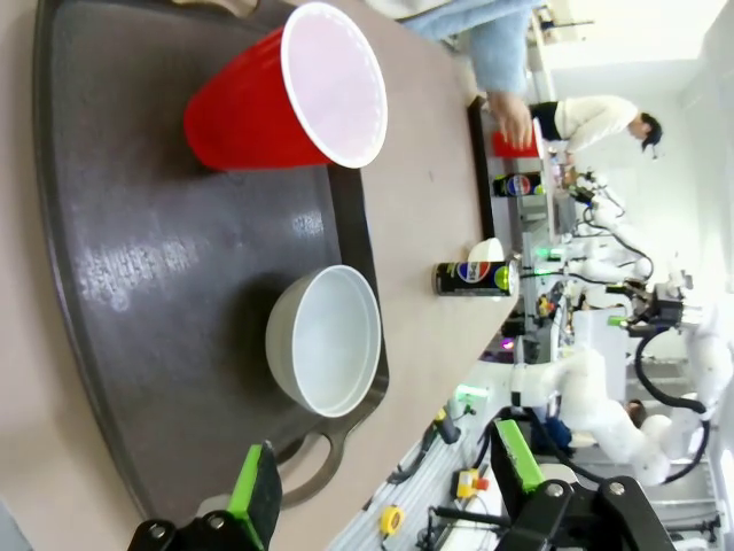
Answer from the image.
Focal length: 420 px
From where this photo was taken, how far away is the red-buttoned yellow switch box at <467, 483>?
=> 41.9 inches.
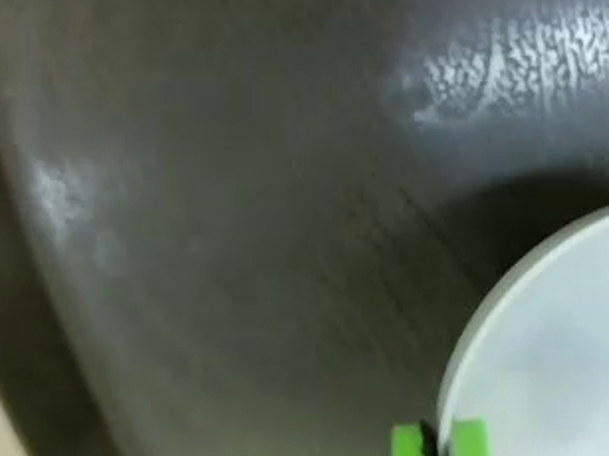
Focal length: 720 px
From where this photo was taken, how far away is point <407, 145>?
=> 7.7 inches.
